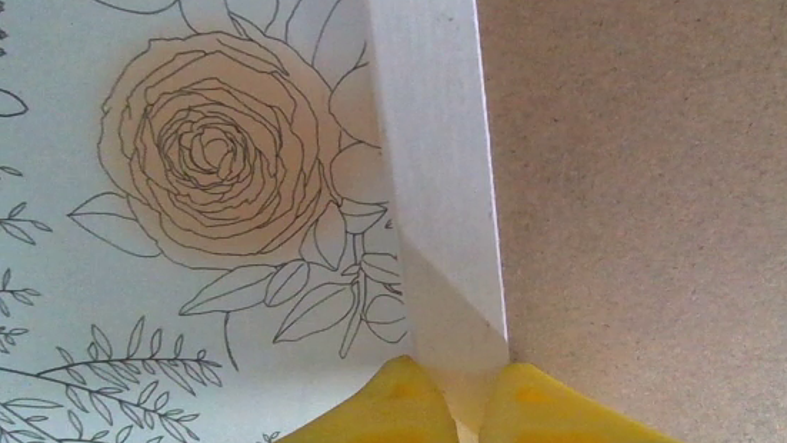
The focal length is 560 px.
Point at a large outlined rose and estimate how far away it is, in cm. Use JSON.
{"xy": [219, 139], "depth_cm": 9.3}
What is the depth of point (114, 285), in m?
0.10
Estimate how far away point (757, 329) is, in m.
0.11
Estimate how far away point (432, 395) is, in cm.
8.2
